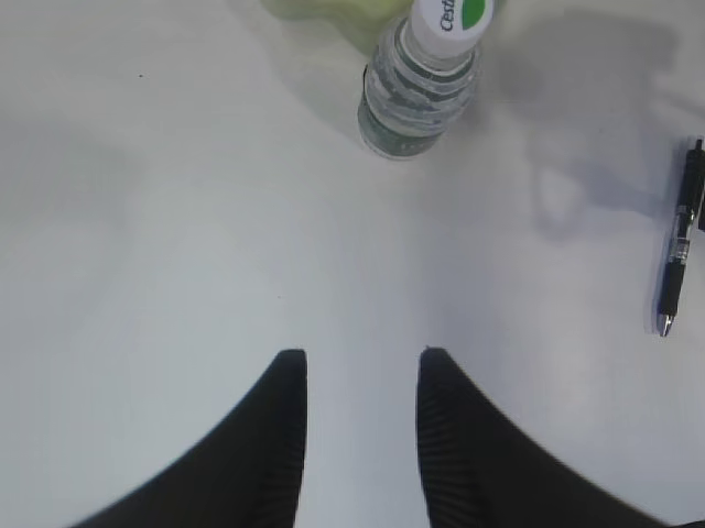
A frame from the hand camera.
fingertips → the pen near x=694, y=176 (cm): 38.2
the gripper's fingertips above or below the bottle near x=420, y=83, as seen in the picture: below
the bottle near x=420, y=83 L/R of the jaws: right
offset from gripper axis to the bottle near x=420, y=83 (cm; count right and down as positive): (2.9, -5.5)
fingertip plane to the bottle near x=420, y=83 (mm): 175
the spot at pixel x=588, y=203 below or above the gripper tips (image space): above
